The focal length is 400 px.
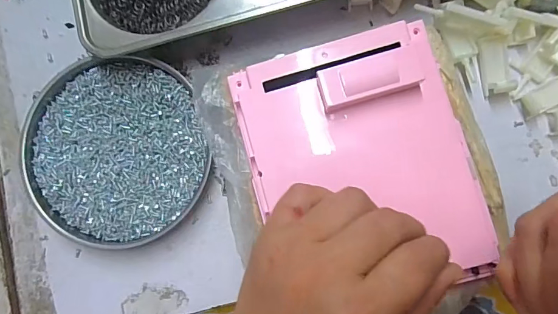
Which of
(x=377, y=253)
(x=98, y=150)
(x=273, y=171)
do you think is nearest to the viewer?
(x=377, y=253)

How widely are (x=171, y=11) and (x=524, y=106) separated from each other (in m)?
0.26

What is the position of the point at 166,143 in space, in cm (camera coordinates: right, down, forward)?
(-8.4, -1.0, 30.1)

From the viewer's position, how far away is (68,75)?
299mm

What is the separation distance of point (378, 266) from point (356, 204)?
0.111ft

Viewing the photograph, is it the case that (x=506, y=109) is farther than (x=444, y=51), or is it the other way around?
(x=506, y=109)

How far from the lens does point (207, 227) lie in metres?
0.30

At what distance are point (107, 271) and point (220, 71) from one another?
17.1 centimetres

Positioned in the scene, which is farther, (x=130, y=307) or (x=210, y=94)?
(x=130, y=307)

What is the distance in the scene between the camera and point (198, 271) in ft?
0.98

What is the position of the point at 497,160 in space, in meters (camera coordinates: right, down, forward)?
(0.157, 0.003, 0.290)

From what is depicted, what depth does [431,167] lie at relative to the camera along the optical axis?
0.779 feet

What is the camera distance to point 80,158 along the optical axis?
0.29 m

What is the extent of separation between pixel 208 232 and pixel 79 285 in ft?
0.35

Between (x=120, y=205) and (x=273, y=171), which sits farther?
(x=120, y=205)

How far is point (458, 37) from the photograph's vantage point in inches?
11.39

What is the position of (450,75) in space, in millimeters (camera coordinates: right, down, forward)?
(109, -52, 256)

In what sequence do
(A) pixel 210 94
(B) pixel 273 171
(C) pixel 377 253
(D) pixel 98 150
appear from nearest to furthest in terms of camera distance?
(C) pixel 377 253, (B) pixel 273 171, (A) pixel 210 94, (D) pixel 98 150

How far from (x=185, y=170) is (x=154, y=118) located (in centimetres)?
4.6

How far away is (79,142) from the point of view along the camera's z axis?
298mm

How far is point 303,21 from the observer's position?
307mm

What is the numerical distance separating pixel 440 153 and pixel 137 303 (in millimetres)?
236

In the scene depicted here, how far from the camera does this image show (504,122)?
29.1cm
